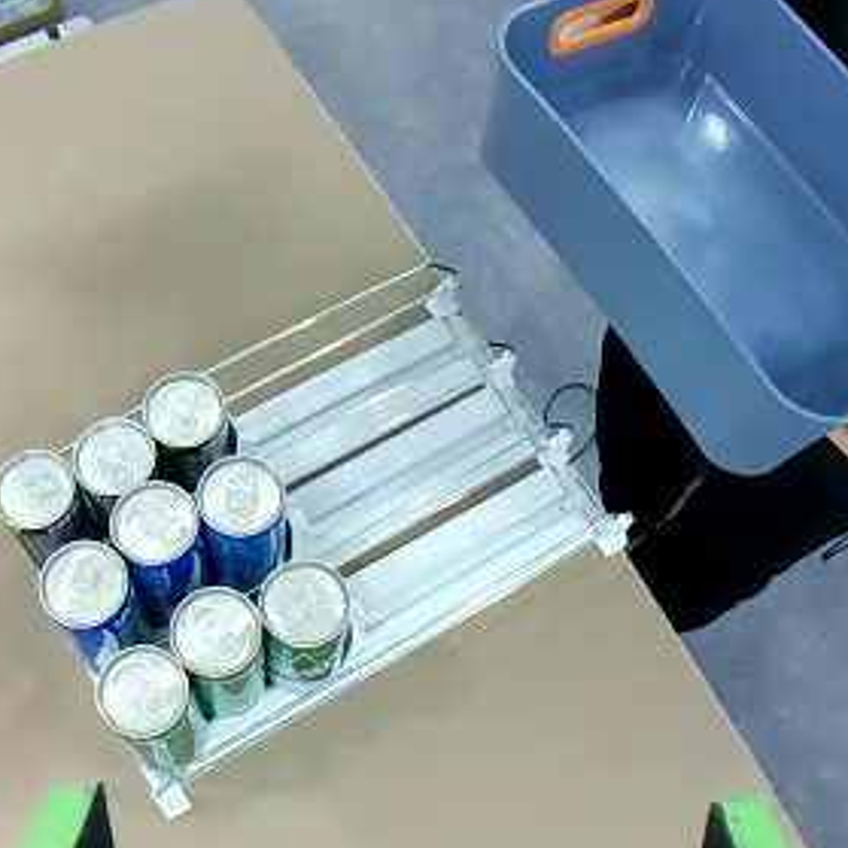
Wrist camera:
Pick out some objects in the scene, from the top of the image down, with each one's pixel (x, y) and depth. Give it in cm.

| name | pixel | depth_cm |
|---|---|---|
| metal beverage can | [189, 420] | 66.5 |
| metal beverage can | [113, 457] | 65.0 |
| white metal rack | [411, 460] | 79.6 |
| metal beverage can | [241, 499] | 63.0 |
| metal beverage can | [153, 527] | 61.9 |
| metal beverage can | [86, 591] | 60.1 |
| metal beverage can | [305, 606] | 61.2 |
| metal beverage can | [217, 633] | 59.9 |
| metal beverage can | [144, 694] | 58.4 |

